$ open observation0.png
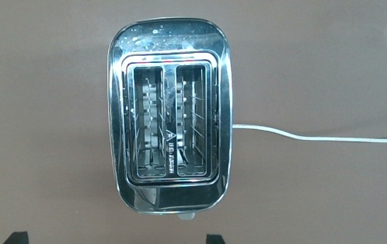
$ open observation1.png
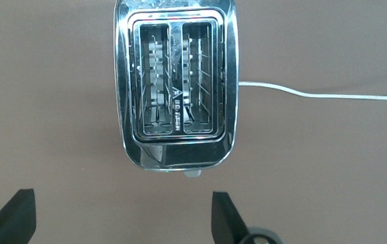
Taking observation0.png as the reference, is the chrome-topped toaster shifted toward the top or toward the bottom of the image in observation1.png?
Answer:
toward the top
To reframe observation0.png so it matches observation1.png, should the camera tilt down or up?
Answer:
down
